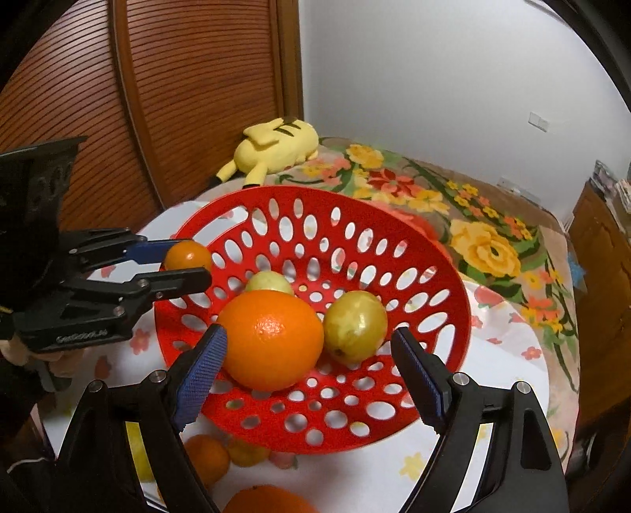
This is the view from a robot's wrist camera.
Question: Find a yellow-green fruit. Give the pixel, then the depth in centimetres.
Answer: (355, 325), 18.1 centimeters

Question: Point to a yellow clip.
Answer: No yellow clip in view

